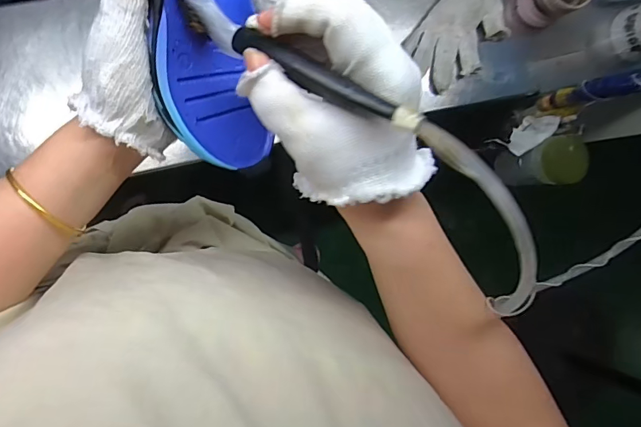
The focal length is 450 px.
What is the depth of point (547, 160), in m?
0.69
